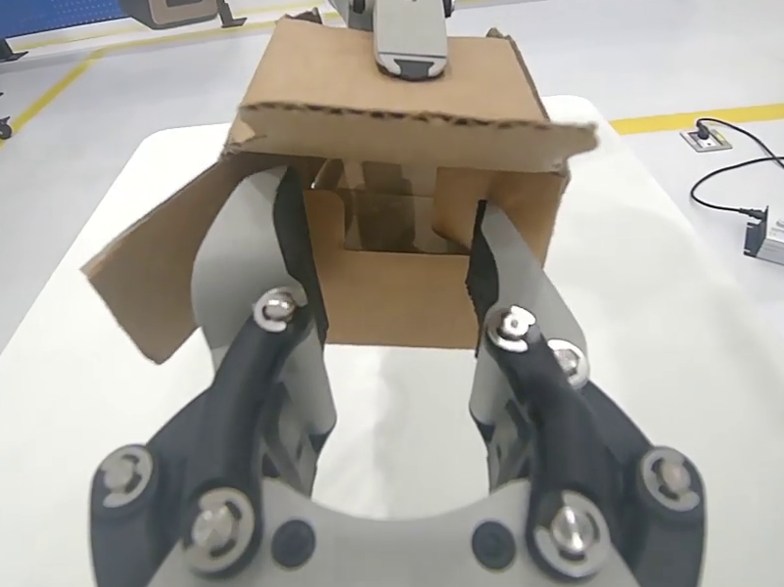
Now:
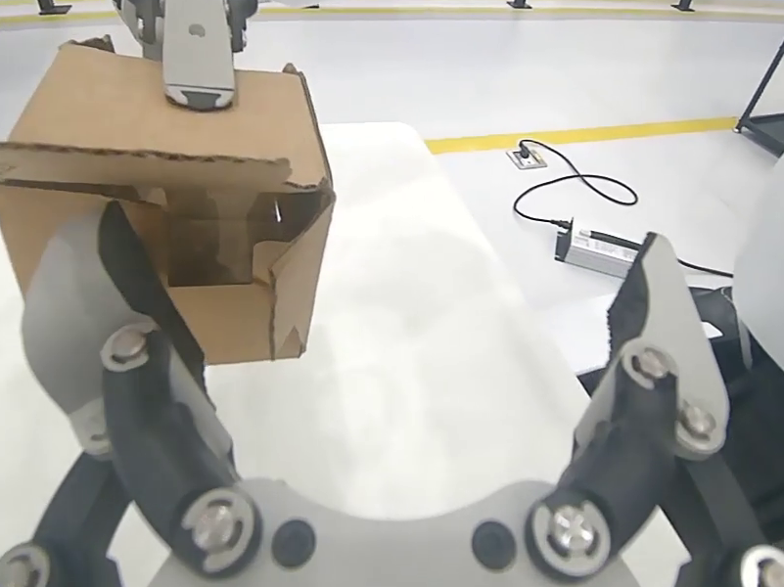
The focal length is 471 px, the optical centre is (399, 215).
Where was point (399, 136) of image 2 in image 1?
[576, 111]
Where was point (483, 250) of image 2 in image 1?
[685, 232]
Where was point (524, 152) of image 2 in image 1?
[702, 132]
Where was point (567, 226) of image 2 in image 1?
[760, 216]
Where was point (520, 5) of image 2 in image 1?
out of view
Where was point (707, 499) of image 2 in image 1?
on the gripper
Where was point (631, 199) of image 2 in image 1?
out of view
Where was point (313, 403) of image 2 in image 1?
hidden
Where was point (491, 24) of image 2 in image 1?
out of view
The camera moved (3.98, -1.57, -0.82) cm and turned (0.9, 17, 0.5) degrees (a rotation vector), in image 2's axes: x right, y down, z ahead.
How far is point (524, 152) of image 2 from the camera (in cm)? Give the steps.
In image 1: (702, 132)
Lens distortion: small
Without the rotation = (702, 132) rotated by (-0.9, -17, -0.5) degrees = (531, 148)
Parallax in x = 531 - 524 = 7 px, too small to triangulate
Depth ≈ 179.8 cm
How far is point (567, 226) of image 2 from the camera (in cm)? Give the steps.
In image 1: (760, 216)
Lens distortion: too large to triangulate
Depth ≈ 145.0 cm
